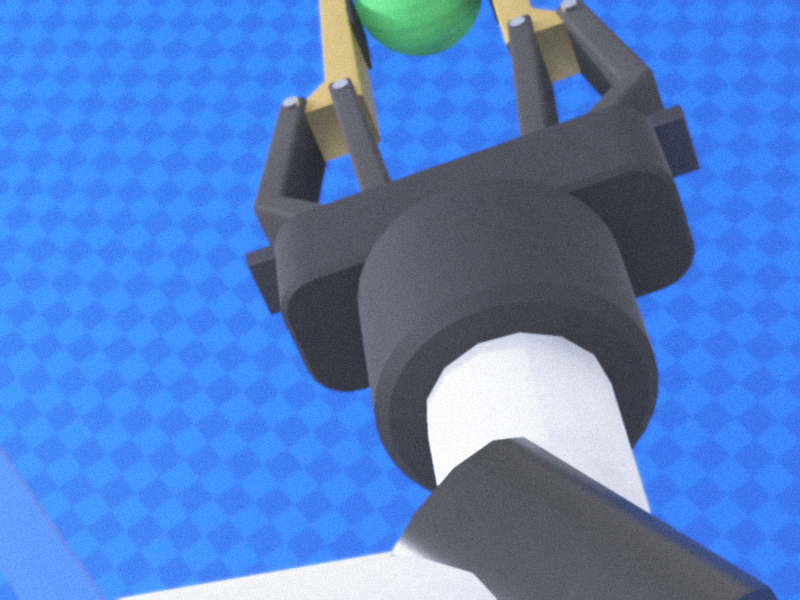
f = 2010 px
> Camera distance of the spot at pixel 248,429?
1.80 metres.
> Could you estimate how far the spot at pixel 402,39 is from the camera?
0.61 metres.
> Looking at this photo, what's the depth of the spot at pixel 205,244?
1.93 metres.
